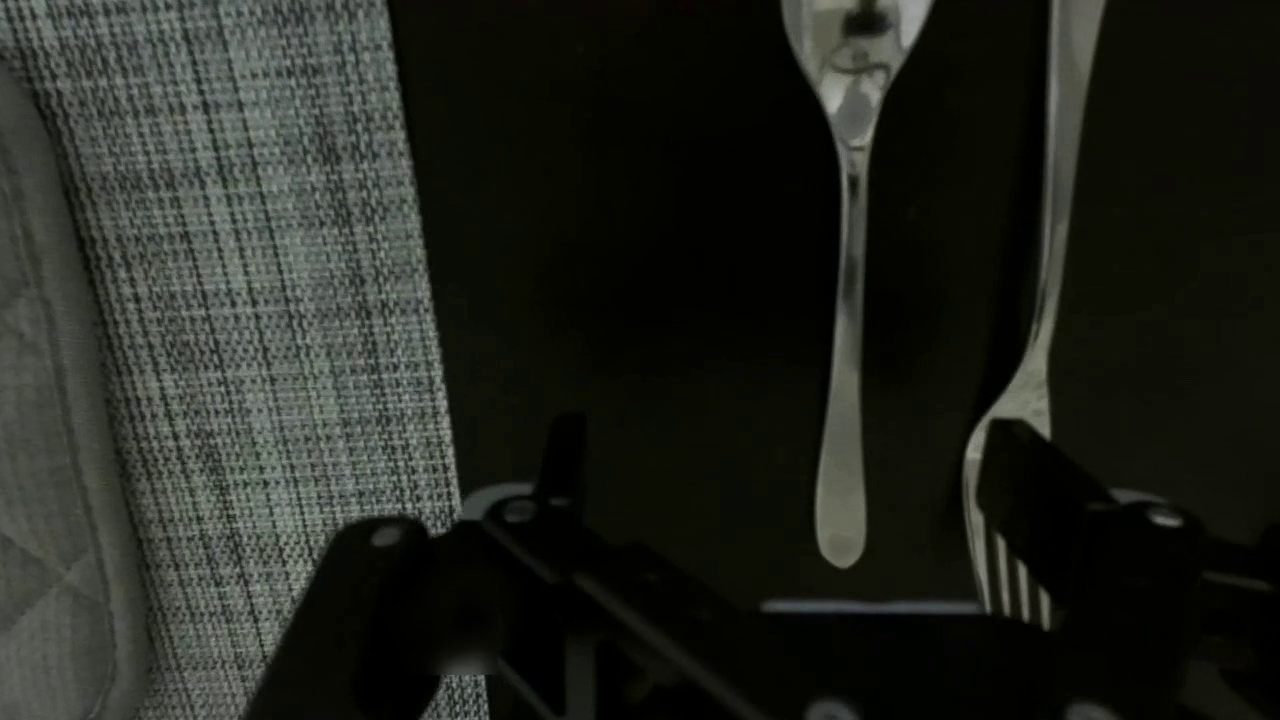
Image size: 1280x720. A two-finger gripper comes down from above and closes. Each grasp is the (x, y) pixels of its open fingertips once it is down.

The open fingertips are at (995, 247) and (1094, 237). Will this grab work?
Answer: Yes

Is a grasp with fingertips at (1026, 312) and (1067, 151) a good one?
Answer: No

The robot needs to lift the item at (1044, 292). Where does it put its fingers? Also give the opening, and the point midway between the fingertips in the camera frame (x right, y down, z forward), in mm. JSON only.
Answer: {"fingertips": [[979, 272], [1101, 265]], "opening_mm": 29, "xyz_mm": [96, -23, 178]}

